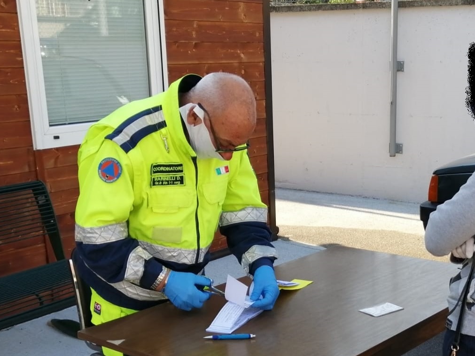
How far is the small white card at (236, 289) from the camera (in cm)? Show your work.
Opposite edges: (225, 286), (252, 302)
Real span ≈ 12.0 cm
Apparent span = sqrt((252 - 225)^2 + (302 - 286)^2) = 31 px
Focal length ≈ 650 px
Distance = focal length * real span / apparent span = 650 * 12.0 / 31 = 251.6 cm
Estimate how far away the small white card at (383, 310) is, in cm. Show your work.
Opposite edges: (358, 311), (403, 308)
Real span ≈ 16.5 cm
Apparent span = sqrt((403 - 358)^2 + (311 - 308)^2) = 45 px
Distance = focal length * real span / apparent span = 650 * 16.5 / 45 = 238.3 cm
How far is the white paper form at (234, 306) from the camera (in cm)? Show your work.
Opposite edges: (230, 275), (208, 332)
Real span ≈ 22.4 cm
Apparent span = sqrt((230 - 208)^2 + (332 - 275)^2) = 61 px
Distance = focal length * real span / apparent span = 650 * 22.4 / 61 = 238.7 cm
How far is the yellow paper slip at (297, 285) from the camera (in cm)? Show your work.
Opposite edges: (277, 284), (312, 282)
Real span ≈ 14.7 cm
Apparent span = sqrt((312 - 277)^2 + (284 - 282)^2) = 35 px
Distance = focal length * real span / apparent span = 650 * 14.7 / 35 = 273.0 cm
